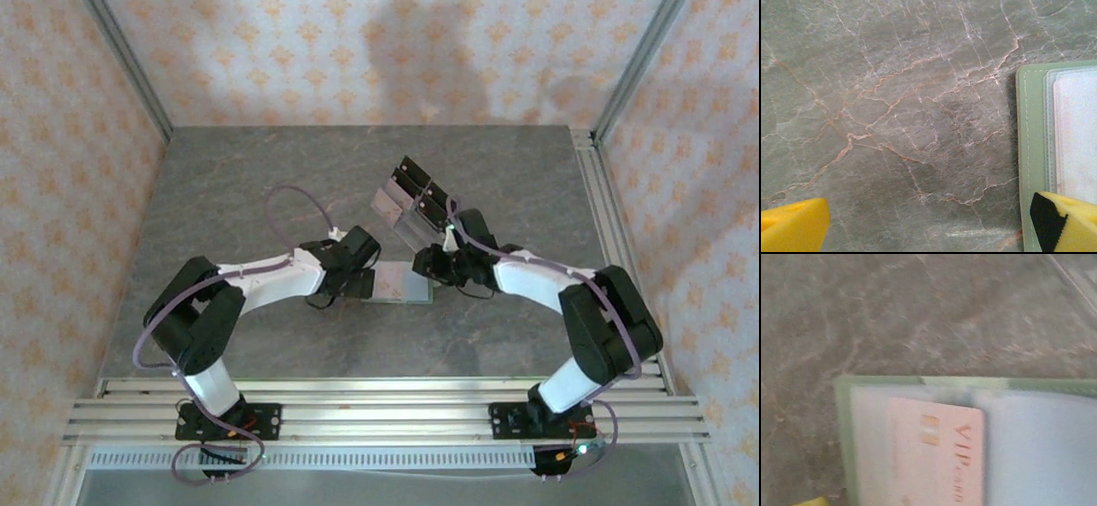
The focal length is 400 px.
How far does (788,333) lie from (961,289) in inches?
5.57

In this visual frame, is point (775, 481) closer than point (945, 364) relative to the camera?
No

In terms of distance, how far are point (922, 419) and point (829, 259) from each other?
0.110 meters

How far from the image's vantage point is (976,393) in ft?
0.477

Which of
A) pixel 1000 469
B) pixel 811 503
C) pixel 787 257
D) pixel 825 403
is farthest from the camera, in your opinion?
pixel 787 257

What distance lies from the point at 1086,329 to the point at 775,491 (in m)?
0.249

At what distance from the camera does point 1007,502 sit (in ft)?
0.449

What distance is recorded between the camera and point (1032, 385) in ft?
0.436

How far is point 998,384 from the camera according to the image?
0.469ft

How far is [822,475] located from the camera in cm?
23.9

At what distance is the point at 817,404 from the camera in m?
0.239

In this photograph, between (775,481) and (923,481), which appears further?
(775,481)

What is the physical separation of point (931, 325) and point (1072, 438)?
7.7 cm

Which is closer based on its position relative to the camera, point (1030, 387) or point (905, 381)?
point (1030, 387)

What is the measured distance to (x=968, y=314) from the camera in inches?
6.01

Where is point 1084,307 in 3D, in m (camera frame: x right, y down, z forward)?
(0.048, -0.022, 0.118)

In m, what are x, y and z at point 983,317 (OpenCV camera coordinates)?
(0.020, -0.023, 0.147)

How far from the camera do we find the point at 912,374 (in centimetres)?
17.8

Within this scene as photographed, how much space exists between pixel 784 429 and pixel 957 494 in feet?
0.524

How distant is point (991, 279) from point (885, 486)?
10.3cm

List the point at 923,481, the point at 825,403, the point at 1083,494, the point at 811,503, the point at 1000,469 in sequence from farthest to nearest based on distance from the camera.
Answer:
the point at 825,403 → the point at 811,503 → the point at 923,481 → the point at 1000,469 → the point at 1083,494

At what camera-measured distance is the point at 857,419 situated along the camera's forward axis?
0.651 feet

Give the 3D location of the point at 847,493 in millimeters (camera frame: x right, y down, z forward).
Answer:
(-44, 62, 219)
